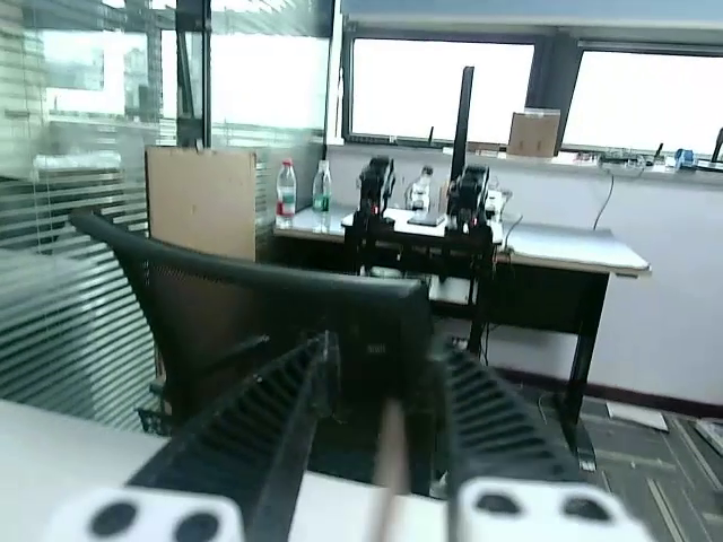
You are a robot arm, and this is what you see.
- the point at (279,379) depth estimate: 11 centimetres
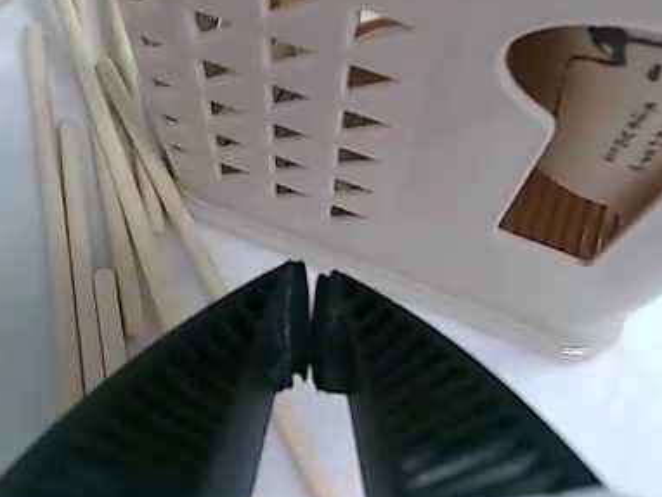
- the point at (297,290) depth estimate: 13 centimetres
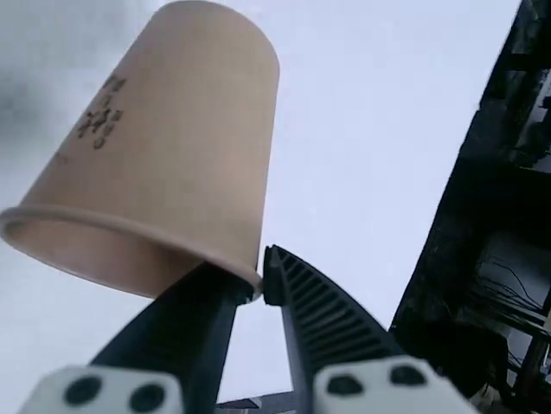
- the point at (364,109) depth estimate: 32 centimetres
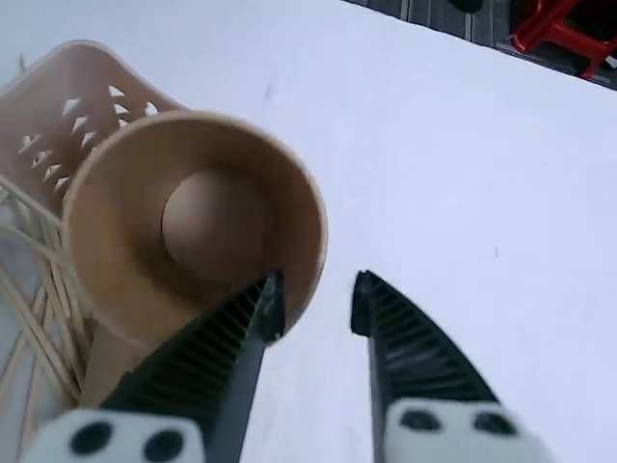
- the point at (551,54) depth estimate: 141 centimetres
